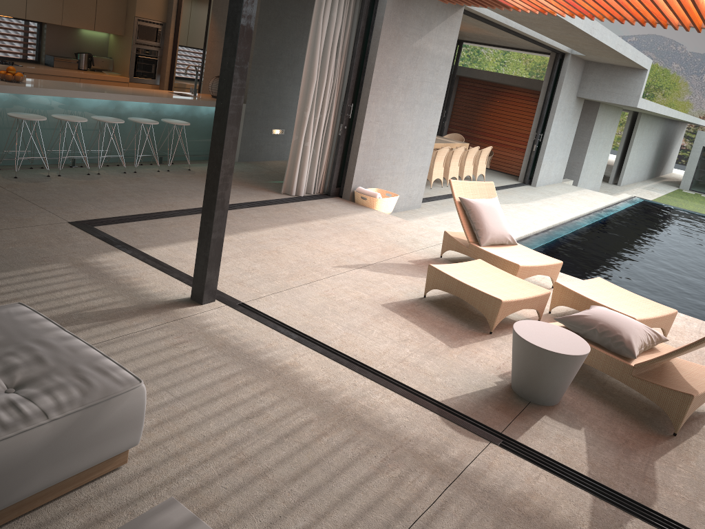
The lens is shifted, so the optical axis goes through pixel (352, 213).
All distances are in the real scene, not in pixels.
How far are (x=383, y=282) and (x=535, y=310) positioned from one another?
131 cm

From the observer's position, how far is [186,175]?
7901 mm

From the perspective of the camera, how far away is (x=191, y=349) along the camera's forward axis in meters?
3.57

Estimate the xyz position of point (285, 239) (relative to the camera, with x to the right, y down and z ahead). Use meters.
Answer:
(-0.67, 0.26, 6.07)

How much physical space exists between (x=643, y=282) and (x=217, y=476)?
7.26 metres

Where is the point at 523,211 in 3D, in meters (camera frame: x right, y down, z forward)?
(3.26, -0.03, 11.60)

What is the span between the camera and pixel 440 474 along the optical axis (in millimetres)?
2867

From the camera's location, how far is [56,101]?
6992mm

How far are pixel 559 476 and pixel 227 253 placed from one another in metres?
3.30

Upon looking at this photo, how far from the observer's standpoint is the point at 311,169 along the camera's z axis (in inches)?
318

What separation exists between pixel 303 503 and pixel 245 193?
17.4 feet

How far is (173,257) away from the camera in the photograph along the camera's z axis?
5004mm

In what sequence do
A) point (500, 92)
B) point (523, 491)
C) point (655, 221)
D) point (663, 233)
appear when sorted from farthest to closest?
point (500, 92) > point (655, 221) > point (663, 233) > point (523, 491)

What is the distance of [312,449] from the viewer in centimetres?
288

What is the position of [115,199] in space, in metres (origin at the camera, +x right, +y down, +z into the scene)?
(-2.44, -0.14, 6.25)

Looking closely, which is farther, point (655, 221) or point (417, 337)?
point (655, 221)

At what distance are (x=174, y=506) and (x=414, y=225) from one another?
582 centimetres

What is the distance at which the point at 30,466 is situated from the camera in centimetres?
210

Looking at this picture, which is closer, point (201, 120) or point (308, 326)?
point (308, 326)

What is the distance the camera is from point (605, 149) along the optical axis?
20.3 metres

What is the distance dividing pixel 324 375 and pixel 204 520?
4.34 ft

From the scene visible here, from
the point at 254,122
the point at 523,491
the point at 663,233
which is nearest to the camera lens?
the point at 523,491

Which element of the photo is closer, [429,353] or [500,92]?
[429,353]
